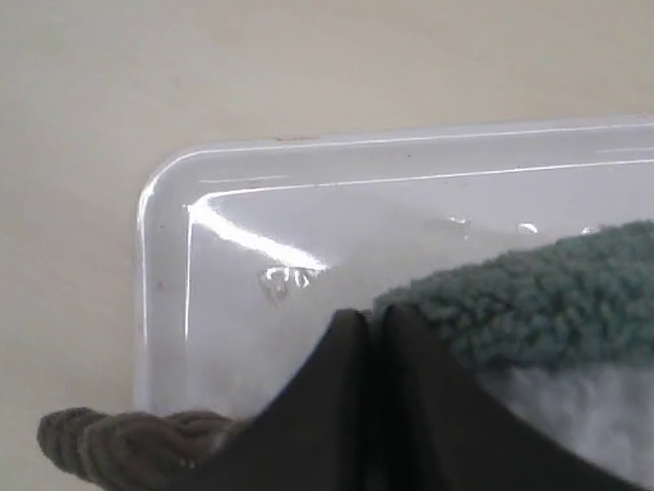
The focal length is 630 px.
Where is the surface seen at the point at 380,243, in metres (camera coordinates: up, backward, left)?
(0.001, -0.262, -0.022)

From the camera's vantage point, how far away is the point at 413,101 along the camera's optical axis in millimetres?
267

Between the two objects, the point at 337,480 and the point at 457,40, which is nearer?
the point at 337,480

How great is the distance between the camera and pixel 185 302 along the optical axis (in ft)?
0.863

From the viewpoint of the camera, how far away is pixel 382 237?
262 mm

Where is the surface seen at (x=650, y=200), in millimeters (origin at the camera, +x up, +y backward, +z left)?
(19, -260, -136)

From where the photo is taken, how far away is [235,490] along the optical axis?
6.2 centimetres

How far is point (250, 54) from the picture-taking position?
0.272 m

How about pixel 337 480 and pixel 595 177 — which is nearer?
pixel 337 480

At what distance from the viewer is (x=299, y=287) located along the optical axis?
0.261 m

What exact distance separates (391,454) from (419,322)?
0.023 metres

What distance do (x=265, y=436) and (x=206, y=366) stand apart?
0.629ft

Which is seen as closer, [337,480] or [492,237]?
[337,480]

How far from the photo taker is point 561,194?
0.862ft

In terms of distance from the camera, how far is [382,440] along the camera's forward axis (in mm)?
117

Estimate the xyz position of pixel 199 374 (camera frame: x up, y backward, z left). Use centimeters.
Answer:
(-5.1, -26.0, 5.1)

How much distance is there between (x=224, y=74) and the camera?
272 mm

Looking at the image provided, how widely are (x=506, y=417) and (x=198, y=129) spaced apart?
0.719ft

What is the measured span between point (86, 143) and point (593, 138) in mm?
216

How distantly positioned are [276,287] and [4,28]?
0.546 feet

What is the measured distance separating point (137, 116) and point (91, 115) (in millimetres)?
20
